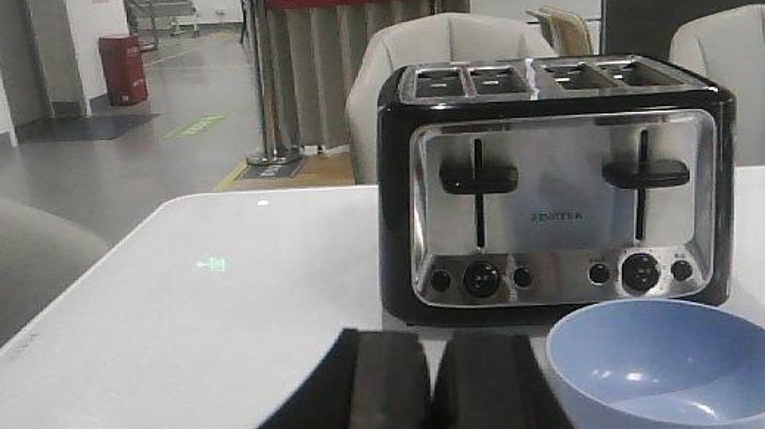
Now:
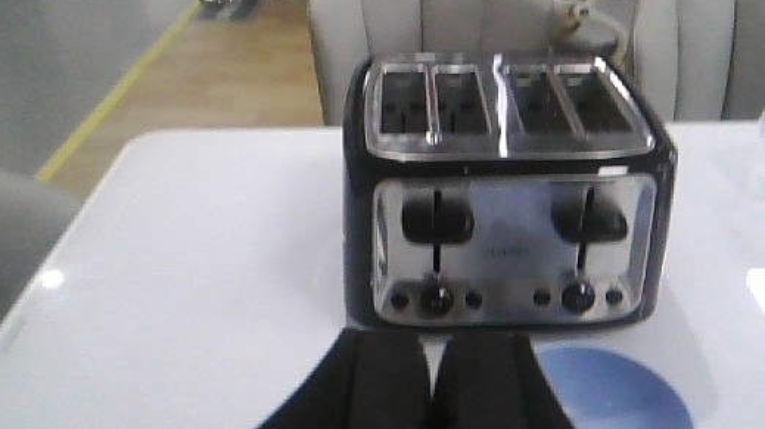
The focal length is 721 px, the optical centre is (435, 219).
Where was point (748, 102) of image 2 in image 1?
out of view
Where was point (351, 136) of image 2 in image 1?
[384, 102]
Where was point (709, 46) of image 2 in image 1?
[748, 124]
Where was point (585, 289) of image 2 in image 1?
[648, 261]
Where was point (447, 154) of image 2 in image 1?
[485, 100]
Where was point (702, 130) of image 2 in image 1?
[753, 168]
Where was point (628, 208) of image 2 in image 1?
[687, 155]
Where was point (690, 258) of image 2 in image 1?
[761, 260]
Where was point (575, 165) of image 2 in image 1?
[623, 102]
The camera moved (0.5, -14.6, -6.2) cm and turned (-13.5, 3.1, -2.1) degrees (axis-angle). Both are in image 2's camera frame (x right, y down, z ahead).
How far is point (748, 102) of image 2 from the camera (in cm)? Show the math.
Same point in image 1: out of view, so can't triangulate
Depth by eye ~ 141.8 cm
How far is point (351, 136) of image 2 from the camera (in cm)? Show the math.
Same point in image 1: (384, 102)
Lens distortion: small
With the camera's turn undone = (384, 102) rotated by (13.5, -3.1, 2.1) degrees = (347, -87)
Shift in y = -87 - 136 = -223 px
Pixels from centre = -87 - 219 = -306 px
Depth = (focal length * move down - pixels from centre * move ahead) / shift = (721 * (-14.6) - (-306) * (-6.2)) / (-223) = (-10526.6 - 1897.2) / (-223) = -12423.8 / (-223) = 55.7 cm
